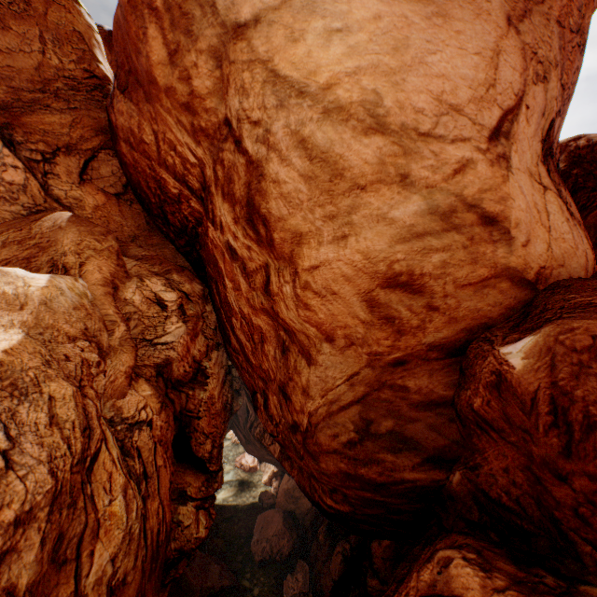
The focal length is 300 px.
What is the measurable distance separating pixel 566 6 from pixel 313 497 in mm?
20061

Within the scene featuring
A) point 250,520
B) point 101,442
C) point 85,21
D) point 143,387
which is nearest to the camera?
point 101,442

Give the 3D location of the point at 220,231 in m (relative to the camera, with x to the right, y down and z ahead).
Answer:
(-2.85, -2.44, 10.93)

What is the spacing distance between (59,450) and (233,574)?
23.8 m

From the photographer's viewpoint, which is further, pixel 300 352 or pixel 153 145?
pixel 153 145

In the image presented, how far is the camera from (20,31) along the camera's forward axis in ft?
44.6

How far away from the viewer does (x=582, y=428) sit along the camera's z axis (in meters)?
6.20

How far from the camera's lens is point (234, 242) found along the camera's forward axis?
33.8ft

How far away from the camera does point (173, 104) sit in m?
10.2

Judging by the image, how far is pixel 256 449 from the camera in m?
19.5

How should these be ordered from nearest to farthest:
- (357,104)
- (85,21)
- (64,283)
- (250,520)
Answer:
(357,104), (64,283), (85,21), (250,520)

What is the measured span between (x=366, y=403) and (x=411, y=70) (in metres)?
9.12

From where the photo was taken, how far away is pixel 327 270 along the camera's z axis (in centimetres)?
816

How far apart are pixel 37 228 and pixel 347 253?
36.8ft

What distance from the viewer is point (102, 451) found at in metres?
7.57

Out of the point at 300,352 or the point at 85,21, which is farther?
the point at 85,21

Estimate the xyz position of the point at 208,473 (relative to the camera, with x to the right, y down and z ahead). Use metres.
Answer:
(-4.15, 8.06, 13.75)

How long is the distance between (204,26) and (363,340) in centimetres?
984

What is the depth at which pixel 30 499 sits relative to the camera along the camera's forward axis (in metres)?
4.96

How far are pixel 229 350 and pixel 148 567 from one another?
8374mm

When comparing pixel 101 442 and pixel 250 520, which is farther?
pixel 250 520

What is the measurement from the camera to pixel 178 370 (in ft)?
40.3

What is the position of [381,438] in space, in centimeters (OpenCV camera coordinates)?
(266, 447, 950)
